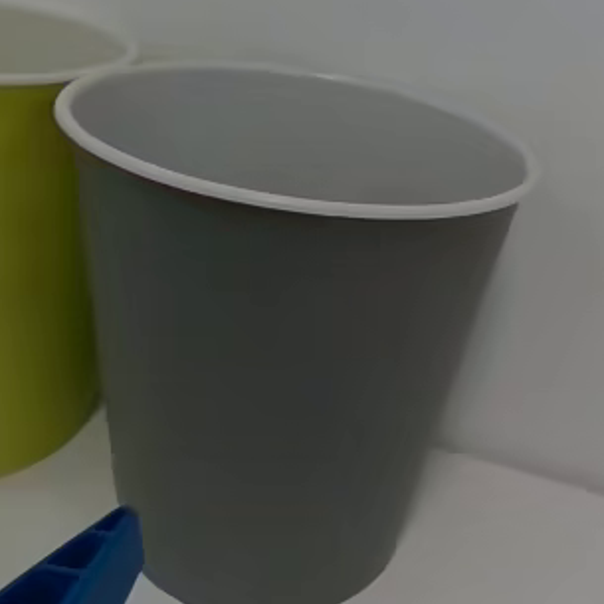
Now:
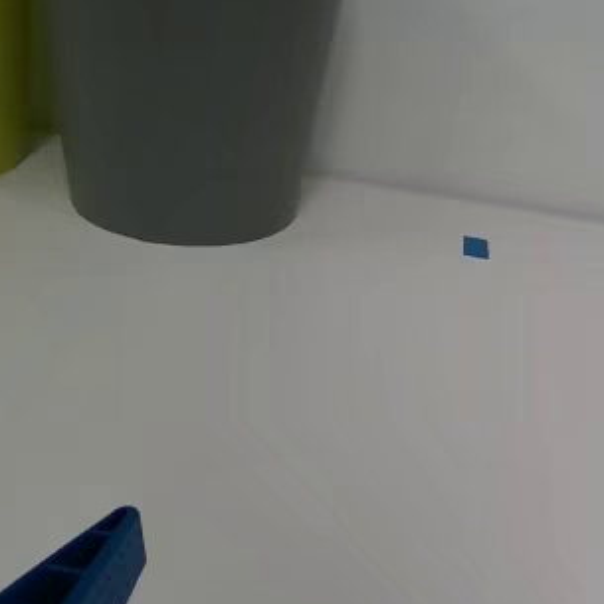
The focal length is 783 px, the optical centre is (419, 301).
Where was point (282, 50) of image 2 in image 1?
[387, 412]
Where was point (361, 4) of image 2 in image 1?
[511, 267]
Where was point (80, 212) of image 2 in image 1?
hidden
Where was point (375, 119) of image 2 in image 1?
[516, 394]
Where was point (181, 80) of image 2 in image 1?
[246, 452]
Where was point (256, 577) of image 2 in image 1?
out of view
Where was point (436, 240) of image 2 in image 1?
[579, 598]
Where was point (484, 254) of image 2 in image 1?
out of view
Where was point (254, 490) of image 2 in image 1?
out of view
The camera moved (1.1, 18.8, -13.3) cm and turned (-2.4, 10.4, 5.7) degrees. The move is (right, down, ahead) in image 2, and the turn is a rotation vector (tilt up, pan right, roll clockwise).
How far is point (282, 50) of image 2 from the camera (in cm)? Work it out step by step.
In image 1: (387, 412)
Lens distortion: small
Without the rotation = (387, 412) rotated by (2.4, -10.4, -5.7) degrees = (253, 391)
Parallax in y = 391 − 50 = 341 px
Pixels from centre = 391 − 301 = 90 px
Depth = (focal length × move down − pixels from centre × move ahead) / parallax = (783 × 18.8 − 90 × (-13.3)) / 341 = (14720.4 − (-1197)) / 341 = 15917.4 / 341 = 46.7 cm
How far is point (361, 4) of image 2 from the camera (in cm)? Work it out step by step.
In image 1: (511, 267)
Lens distortion: small
Without the rotation = (511, 267) rotated by (2.4, -10.4, -5.7) degrees = (363, 232)
Parallax in y = 232 − 4 = 228 px
Pixels from centre = 232 − 301 = -69 px
Depth = (focal length × move down − pixels from centre × move ahead) / parallax = (783 × 18.8 − (-69) × (-13.3)) / 228 = (14720.4 − 917.7) / 228 = 13802.7 / 228 = 60.5 cm
